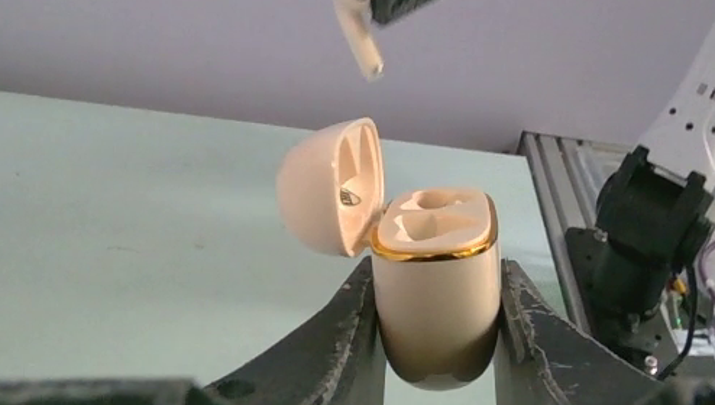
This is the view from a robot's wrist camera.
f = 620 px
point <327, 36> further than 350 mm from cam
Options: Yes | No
Yes
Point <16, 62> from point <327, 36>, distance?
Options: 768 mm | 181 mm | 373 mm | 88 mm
373 mm
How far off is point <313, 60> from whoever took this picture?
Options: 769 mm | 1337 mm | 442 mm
769 mm
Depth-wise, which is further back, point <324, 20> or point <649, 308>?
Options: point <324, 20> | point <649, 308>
point <324, 20>
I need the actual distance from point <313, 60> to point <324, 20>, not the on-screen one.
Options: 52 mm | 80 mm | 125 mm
52 mm
